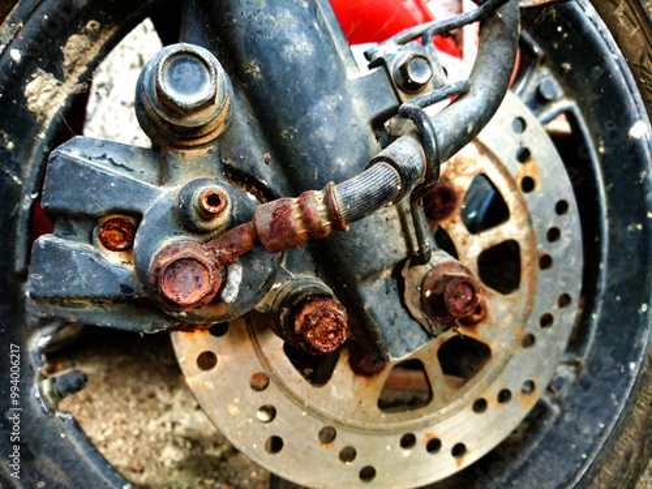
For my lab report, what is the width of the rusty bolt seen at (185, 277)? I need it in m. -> 0.023 m
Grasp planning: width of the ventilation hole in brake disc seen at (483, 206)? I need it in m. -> 0.026 m
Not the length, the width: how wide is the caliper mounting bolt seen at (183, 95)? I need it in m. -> 0.034 m
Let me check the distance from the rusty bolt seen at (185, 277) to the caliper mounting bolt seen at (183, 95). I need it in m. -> 0.065 m
